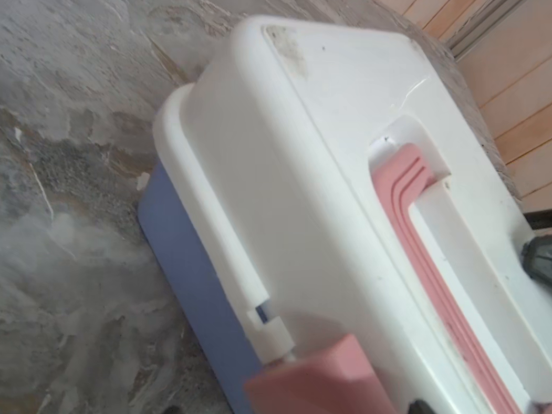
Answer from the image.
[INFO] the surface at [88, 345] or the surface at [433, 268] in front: the surface at [433, 268]
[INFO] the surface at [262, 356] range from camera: 12.9cm
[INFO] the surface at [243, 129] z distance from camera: 11.9cm
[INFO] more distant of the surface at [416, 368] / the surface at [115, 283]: the surface at [115, 283]
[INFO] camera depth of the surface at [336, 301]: 10.9cm
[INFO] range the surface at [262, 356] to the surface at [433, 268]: 6.9cm
